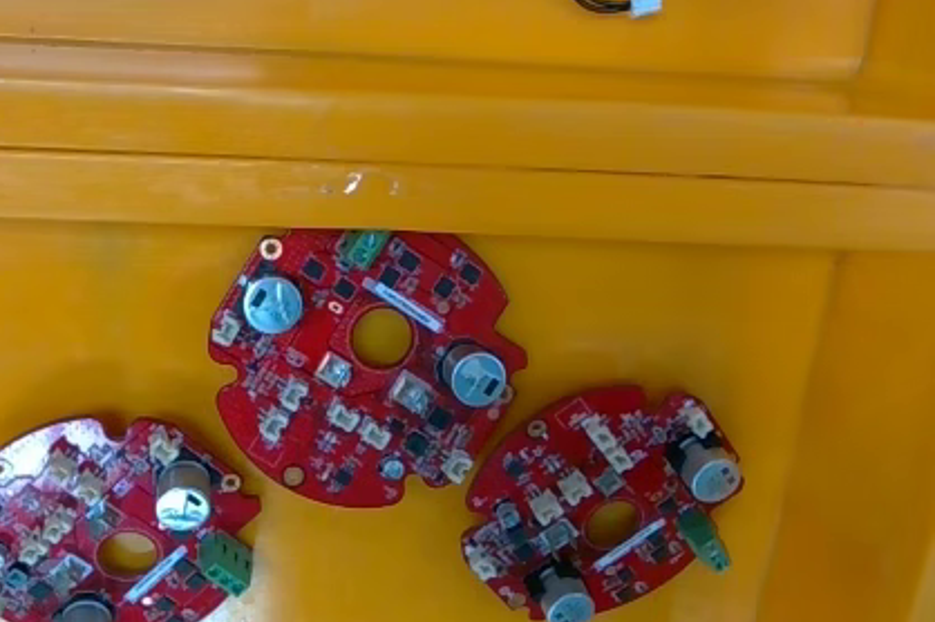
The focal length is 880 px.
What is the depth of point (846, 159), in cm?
19.6
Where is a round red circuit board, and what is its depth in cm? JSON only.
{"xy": [537, 504], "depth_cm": 27.8}
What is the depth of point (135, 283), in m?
0.261
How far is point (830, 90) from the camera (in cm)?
24.7
